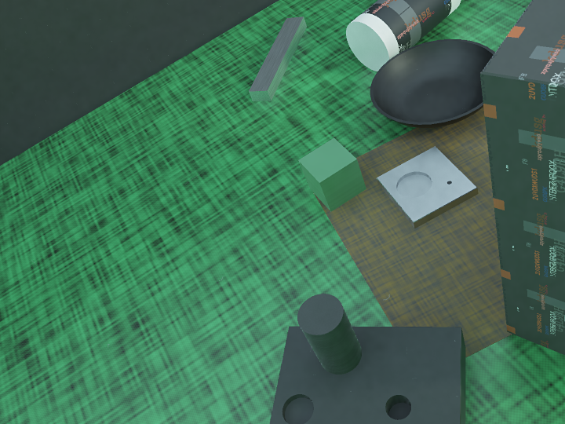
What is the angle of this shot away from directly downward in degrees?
45°
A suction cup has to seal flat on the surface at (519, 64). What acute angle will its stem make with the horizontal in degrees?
90°
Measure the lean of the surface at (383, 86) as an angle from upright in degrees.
39°
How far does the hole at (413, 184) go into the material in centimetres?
0.4 cm
